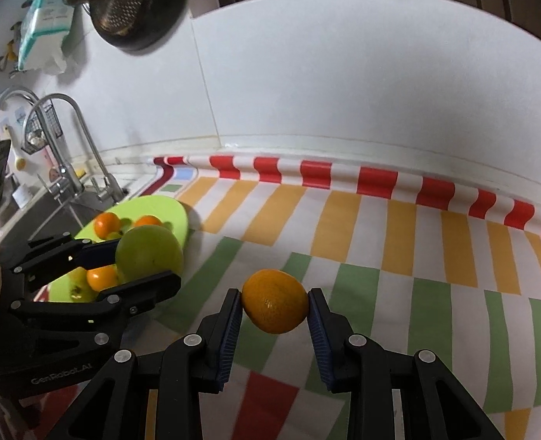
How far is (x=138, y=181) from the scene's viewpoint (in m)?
0.426

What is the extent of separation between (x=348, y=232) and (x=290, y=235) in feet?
0.197

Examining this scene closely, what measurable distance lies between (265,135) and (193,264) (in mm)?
191

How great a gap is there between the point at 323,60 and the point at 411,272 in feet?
0.760

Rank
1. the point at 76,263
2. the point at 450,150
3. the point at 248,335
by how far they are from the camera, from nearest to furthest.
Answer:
the point at 76,263
the point at 248,335
the point at 450,150

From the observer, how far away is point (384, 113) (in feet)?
0.735

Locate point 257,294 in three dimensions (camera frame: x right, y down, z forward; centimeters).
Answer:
(-0.6, 3.3, 10.5)

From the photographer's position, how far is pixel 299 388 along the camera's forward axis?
0.426 ft

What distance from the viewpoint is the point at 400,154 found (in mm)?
243

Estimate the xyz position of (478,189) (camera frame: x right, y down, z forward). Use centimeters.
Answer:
(23.7, -3.8, 19.5)

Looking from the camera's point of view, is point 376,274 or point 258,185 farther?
point 258,185

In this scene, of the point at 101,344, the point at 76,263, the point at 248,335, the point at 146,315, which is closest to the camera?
the point at 101,344

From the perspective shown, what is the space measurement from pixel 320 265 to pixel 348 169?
0.120 meters

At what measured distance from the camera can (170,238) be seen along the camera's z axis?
0.151 meters

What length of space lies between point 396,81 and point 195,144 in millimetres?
306

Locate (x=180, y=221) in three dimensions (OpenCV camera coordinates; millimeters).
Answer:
(-103, 1, 259)

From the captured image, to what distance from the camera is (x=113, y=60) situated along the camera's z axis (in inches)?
11.80

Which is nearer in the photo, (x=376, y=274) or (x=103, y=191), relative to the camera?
(x=376, y=274)

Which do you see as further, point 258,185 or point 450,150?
point 258,185

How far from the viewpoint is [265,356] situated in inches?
5.97

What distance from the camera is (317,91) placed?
9.49 inches

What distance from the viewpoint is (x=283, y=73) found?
0.242 metres

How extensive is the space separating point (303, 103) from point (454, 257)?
0.237 m
